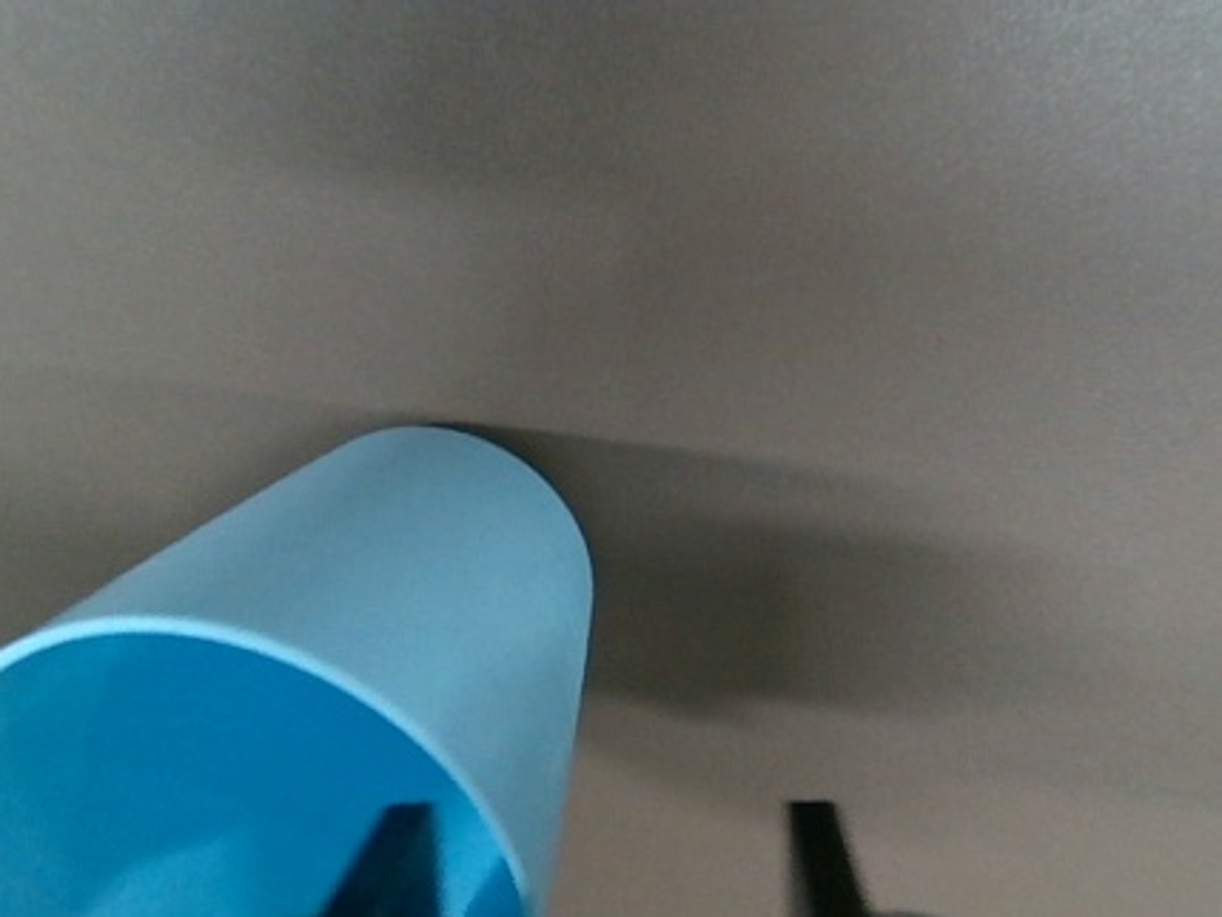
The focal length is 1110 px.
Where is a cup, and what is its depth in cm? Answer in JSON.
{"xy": [160, 773], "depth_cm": 17.1}
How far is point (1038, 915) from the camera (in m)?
0.222
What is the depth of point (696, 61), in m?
0.167
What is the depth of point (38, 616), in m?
0.225
